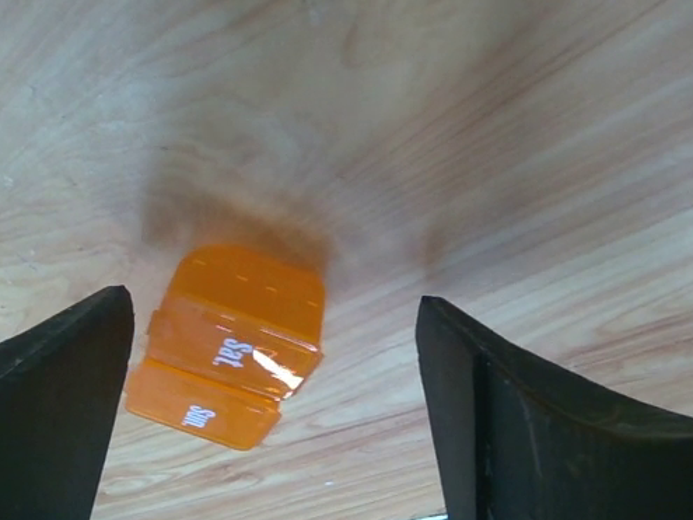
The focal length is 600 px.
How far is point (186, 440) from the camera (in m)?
0.221
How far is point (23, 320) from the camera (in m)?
0.185
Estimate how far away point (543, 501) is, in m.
0.070
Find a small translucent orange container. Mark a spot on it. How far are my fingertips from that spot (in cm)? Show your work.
Where the fingertips would meet: pixel (272, 302), depth ≈ 14.9 cm
Small translucent orange container: pixel (234, 352), depth ≈ 14.3 cm
Ahead = object depth − fingertip depth = 14.3 − 14.9 = -0.6 cm
Right of the fingertips ≈ -0.9 cm
Down from the fingertips ≈ 1.1 cm
Distance = √(ahead² + right² + down²) = √((-0.6)² + (-0.9)² + 1.1²) = 1.5 cm
